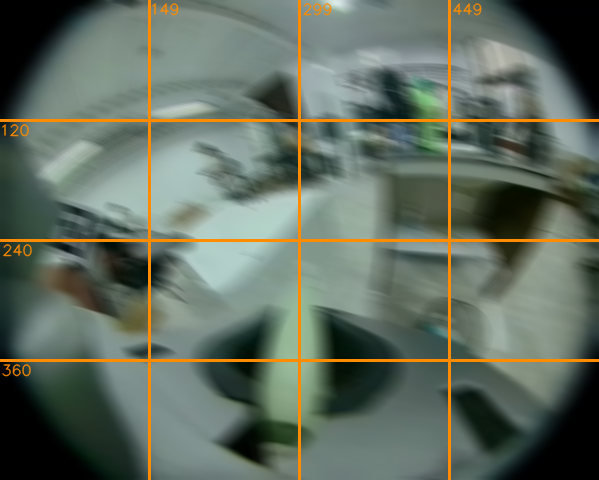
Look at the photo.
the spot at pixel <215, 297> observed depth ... 1.149 m
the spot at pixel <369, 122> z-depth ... 2.147 m
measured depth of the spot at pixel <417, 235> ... 0.743 m
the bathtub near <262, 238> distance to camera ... 1.199 m
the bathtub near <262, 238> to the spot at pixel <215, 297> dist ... 0.720 m
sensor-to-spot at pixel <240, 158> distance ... 4.143 m
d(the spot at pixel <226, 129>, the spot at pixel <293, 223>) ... 5.066 m
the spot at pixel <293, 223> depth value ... 0.592 m
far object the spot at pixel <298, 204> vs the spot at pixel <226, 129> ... the spot at pixel <226, 129>
